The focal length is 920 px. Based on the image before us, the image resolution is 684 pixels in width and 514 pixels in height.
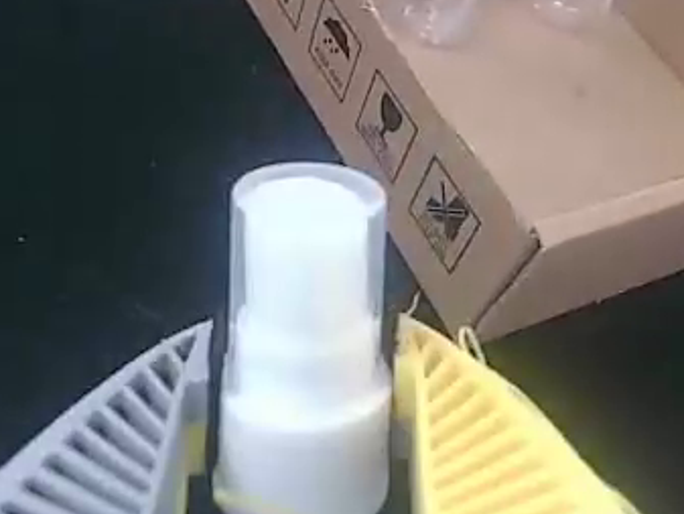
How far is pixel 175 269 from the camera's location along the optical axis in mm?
255

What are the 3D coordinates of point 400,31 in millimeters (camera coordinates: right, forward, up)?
(21, 329, 81)

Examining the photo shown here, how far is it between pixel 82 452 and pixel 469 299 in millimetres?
153

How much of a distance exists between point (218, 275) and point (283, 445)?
0.144 meters

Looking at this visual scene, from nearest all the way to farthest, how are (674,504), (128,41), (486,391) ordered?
(486,391) → (674,504) → (128,41)

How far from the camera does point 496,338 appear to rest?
26.4cm

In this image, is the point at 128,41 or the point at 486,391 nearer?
the point at 486,391

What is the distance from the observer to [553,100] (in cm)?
33.6

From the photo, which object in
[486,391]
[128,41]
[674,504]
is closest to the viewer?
[486,391]

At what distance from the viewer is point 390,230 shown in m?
0.270

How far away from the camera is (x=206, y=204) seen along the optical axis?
0.888 feet

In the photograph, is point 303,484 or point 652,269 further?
point 652,269

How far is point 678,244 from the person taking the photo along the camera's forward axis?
27.4cm

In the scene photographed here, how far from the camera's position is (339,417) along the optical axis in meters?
0.118

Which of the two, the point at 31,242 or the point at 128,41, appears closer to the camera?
the point at 31,242

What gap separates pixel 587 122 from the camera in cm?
33.3

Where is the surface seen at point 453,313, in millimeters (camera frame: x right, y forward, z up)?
(30, 252, -15)

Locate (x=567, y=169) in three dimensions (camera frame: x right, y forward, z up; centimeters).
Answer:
(7.8, 31.6, 3.0)

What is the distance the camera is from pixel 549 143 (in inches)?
12.67

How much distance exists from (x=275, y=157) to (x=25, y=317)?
0.300 feet

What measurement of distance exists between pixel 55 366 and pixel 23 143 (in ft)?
0.246

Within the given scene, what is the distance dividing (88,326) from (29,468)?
0.145 meters

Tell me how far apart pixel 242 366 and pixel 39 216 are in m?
0.155
